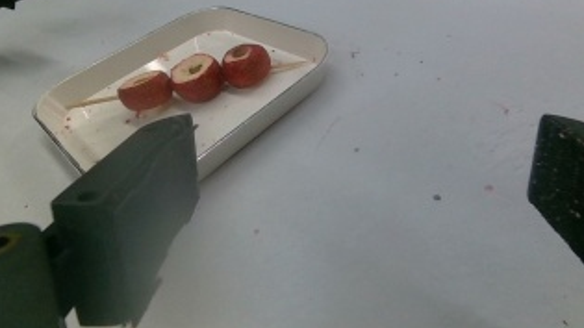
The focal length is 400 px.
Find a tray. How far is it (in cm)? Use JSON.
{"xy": [88, 130], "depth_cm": 25.0}
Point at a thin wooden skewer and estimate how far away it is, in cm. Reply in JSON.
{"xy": [286, 65], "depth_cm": 26.5}
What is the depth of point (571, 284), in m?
0.14
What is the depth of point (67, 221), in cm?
5.5
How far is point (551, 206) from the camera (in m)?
0.09
